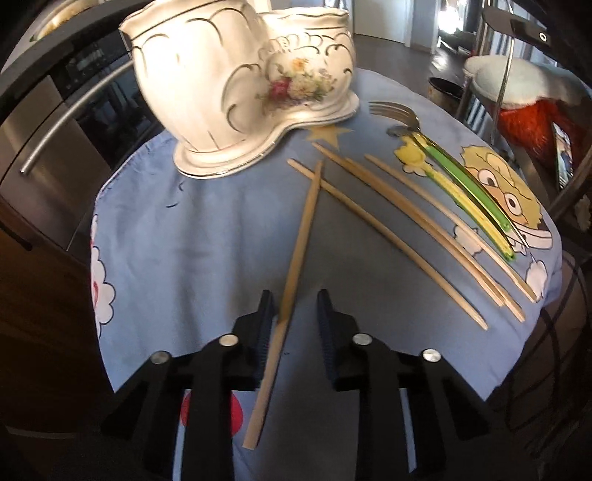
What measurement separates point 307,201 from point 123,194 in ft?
0.58

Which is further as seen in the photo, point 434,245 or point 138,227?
point 138,227

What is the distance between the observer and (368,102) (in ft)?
0.72

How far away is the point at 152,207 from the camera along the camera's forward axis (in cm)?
16.4

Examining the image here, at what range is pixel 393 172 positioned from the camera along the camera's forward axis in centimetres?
16.6

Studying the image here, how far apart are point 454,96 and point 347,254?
3.446 ft

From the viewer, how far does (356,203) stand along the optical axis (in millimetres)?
154

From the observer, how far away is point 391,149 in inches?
7.09

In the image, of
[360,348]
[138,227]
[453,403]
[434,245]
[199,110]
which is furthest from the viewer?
[138,227]

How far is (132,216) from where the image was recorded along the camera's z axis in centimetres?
15.9

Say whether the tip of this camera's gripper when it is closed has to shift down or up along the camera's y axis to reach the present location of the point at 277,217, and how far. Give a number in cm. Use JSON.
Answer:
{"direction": "up", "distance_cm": 5.2}

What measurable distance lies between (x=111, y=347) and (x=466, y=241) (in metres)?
0.27

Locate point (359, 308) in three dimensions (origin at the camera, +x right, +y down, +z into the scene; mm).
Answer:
(37, 37, 121)

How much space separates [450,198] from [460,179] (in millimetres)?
30

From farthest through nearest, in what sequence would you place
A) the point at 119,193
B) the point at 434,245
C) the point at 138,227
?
the point at 119,193, the point at 138,227, the point at 434,245

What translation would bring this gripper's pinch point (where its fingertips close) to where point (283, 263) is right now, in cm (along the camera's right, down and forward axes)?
(-0.6, -2.2, 0.7)

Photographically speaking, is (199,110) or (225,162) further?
(225,162)

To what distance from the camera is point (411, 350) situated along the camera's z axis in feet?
0.34

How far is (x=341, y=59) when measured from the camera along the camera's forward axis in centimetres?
12.6

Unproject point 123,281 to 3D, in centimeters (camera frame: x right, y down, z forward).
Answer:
(-12.8, 2.9, 13.6)

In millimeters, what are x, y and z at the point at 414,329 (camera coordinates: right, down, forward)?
(70, 50, 111)

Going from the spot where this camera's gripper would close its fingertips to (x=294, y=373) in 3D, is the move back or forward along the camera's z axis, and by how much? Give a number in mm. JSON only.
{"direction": "back", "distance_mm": 24}

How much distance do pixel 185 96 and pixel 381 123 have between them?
0.19m

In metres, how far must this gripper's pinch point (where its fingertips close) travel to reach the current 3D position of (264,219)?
0.06

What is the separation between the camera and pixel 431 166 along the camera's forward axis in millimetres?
170

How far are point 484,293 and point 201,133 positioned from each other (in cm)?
22.0

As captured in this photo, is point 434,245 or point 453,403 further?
point 434,245
